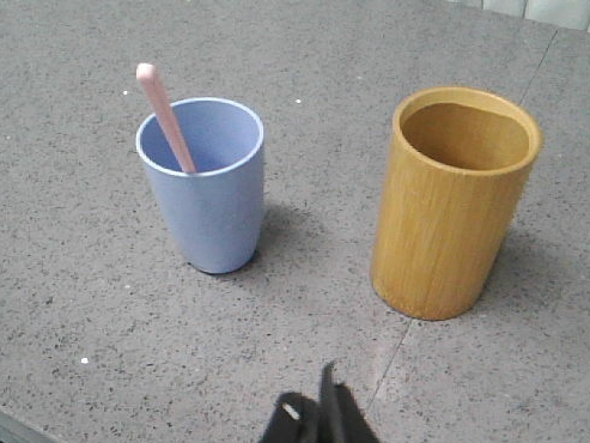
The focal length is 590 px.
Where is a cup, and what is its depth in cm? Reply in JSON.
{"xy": [211, 208], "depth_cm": 36.2}
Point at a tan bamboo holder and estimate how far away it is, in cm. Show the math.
Position in the image: (464, 150)
Endpoints: (394, 307), (484, 91)
Size in pixels = √((484 − 394)² + (307 − 91)²) = 234 px
Real size ≈ 14.8 cm
Depth = focal length × real size ÷ size in pixels = 590 × 14.8 ÷ 234 = 37.3 cm
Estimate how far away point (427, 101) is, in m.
0.35
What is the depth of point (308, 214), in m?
0.47
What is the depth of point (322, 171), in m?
0.51
